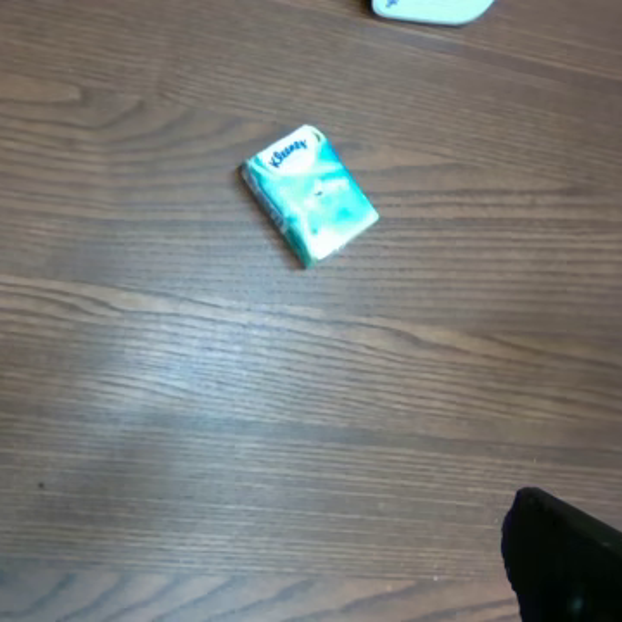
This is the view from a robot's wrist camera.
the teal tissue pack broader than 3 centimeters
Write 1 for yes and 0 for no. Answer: 1
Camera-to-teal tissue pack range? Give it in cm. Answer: 33.7 centimeters
